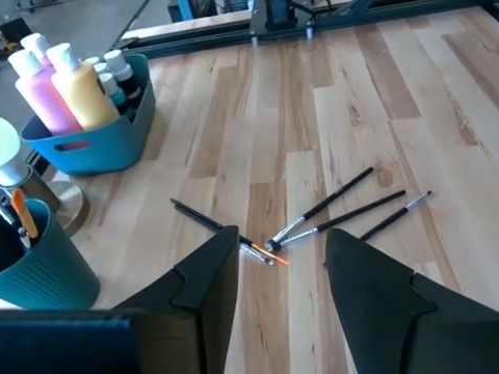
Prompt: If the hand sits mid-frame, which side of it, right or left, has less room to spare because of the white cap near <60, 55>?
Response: left

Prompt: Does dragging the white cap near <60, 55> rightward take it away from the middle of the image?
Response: no

